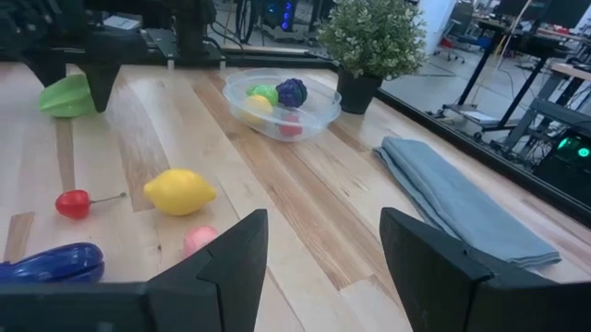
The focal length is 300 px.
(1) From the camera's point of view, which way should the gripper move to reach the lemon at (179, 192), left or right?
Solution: Left.
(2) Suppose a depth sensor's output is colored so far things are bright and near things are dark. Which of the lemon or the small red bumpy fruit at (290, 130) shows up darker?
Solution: The lemon.
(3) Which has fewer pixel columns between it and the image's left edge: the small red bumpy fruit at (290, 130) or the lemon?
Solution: The lemon.
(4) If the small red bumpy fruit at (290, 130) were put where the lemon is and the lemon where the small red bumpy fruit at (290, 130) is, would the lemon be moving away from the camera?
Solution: Yes.
